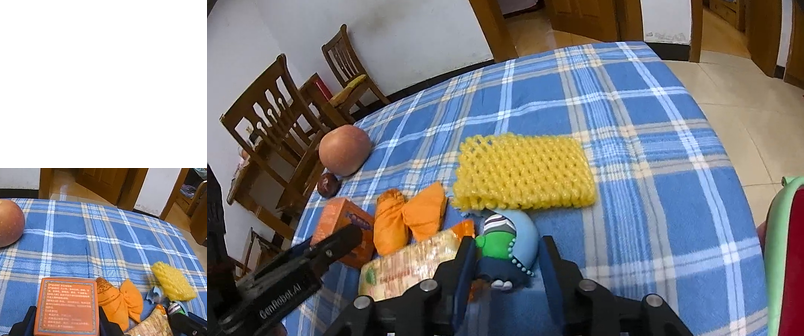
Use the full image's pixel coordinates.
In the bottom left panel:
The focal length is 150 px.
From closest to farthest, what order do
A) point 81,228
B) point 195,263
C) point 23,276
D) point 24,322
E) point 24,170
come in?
point 24,322 → point 23,276 → point 81,228 → point 195,263 → point 24,170

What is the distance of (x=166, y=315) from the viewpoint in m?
0.16

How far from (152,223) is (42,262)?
0.910ft

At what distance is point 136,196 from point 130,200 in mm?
80

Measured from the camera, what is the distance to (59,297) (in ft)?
0.32

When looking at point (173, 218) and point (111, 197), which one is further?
point (173, 218)

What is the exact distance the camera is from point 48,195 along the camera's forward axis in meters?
1.39

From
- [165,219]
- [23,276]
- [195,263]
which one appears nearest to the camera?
[23,276]

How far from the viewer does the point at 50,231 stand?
8.71 inches

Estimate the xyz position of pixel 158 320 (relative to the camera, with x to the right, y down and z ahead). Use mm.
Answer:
(64, 72, 147)

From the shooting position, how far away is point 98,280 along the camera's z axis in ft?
0.52

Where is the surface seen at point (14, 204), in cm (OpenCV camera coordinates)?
(-11.1, -6.7, 16.5)

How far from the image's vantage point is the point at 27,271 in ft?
0.52

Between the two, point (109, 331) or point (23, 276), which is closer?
point (109, 331)

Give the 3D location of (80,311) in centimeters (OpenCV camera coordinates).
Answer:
(-1.5, 4.1, 9.6)

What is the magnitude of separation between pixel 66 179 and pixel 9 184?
1105 mm

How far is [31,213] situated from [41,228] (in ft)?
0.17

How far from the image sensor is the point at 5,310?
0.12m

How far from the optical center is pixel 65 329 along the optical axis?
0.08m

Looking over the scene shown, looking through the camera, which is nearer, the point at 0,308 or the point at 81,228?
the point at 0,308

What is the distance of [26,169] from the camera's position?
113.0cm

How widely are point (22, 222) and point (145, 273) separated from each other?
18.9 cm

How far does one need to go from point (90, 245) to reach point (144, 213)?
5.114ft
